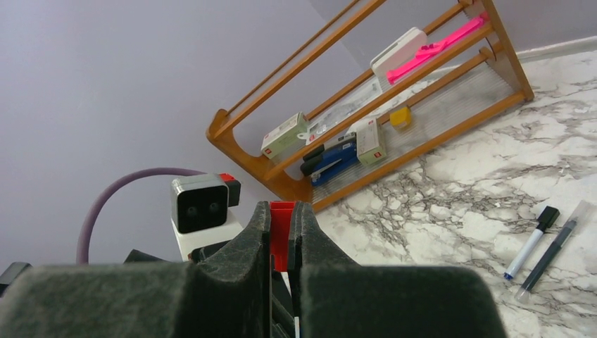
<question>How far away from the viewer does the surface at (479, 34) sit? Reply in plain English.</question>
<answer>The distance between the lens and the surface at (479, 34) is 17.1 in.</answer>
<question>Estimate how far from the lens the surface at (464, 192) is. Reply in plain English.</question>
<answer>The surface at (464, 192) lies at roughly 18.8 in from the camera.</answer>
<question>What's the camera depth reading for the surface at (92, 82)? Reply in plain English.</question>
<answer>The camera is separated from the surface at (92, 82) by 23.4 in.</answer>
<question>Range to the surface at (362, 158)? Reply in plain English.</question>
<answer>The surface at (362, 158) has a depth from the camera of 25.8 in.</answer>
